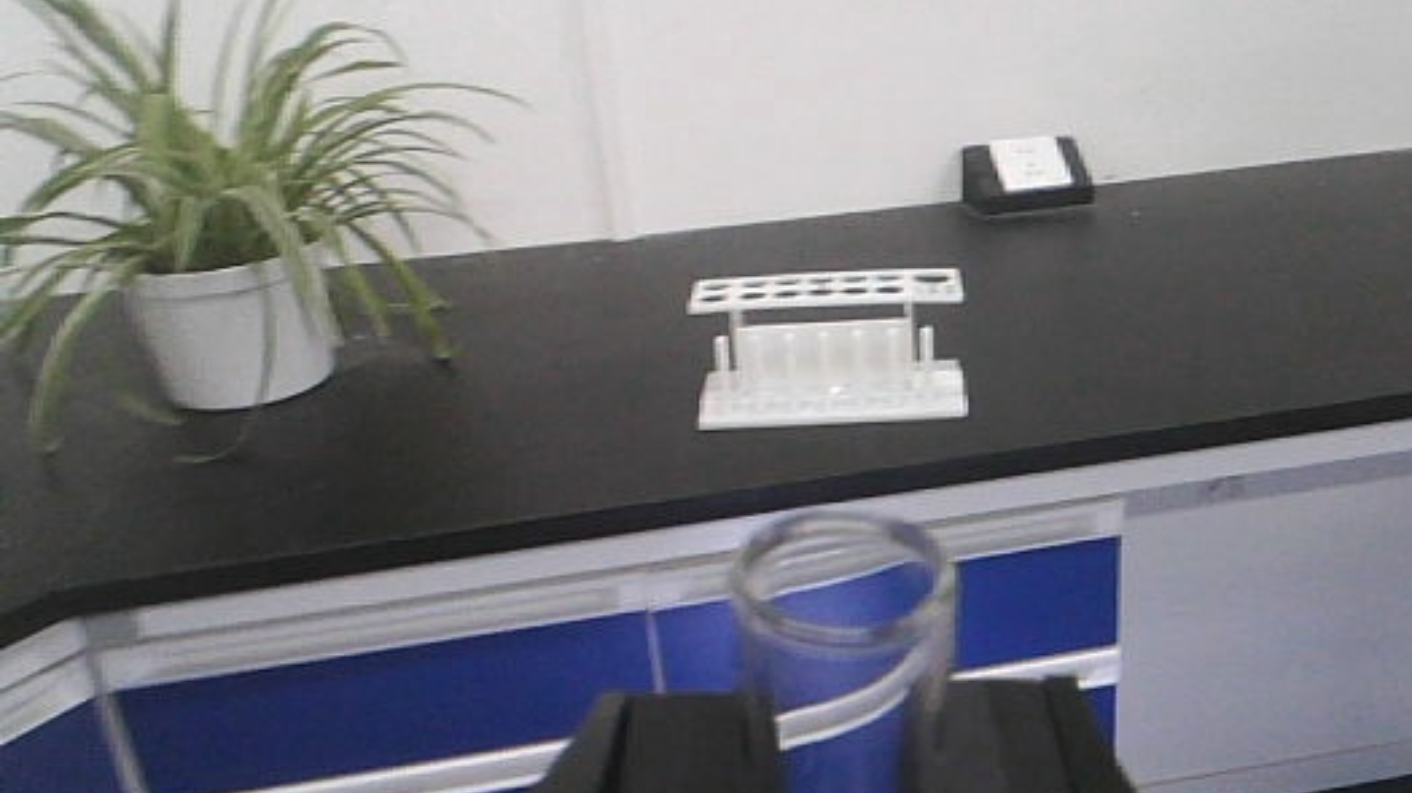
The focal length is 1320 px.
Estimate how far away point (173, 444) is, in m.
1.07
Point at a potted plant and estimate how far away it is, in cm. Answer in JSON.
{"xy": [205, 213], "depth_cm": 106.3}
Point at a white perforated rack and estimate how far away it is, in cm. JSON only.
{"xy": [802, 372], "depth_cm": 106.4}
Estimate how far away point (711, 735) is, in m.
0.10
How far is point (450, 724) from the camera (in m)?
1.01
